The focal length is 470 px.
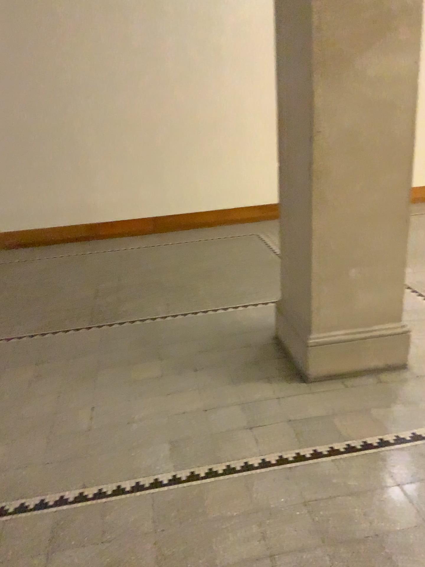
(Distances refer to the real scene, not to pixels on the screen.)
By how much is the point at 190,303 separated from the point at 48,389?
4.63ft

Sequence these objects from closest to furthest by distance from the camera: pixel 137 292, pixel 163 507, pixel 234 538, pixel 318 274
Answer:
pixel 234 538 < pixel 163 507 < pixel 318 274 < pixel 137 292

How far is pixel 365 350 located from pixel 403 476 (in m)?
0.82

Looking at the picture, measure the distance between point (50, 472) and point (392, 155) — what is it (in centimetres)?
222

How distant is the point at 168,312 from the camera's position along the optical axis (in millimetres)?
3736

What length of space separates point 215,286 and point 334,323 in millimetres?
1721

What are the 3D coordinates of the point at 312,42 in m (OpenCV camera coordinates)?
(0.45, -1.06, 2.12)

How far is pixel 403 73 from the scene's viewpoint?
2221mm

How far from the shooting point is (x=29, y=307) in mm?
4027

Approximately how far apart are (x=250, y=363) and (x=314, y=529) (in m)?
1.23

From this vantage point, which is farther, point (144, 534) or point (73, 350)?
point (73, 350)

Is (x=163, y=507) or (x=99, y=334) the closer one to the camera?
(x=163, y=507)

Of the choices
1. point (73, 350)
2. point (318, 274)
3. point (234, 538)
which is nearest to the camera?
point (234, 538)

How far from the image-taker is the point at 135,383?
9.17 ft

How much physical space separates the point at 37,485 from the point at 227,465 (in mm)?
847

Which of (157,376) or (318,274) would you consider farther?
(157,376)

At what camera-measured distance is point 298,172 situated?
242cm

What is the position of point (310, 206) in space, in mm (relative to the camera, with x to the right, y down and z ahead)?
(497, -360, 2373)

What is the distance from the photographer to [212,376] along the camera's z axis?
2.81 metres

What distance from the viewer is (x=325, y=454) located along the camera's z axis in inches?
83.4

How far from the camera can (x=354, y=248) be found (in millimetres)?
2480

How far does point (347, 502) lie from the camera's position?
1.86 metres

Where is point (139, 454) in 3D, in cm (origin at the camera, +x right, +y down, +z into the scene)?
(-34, 83, 221)
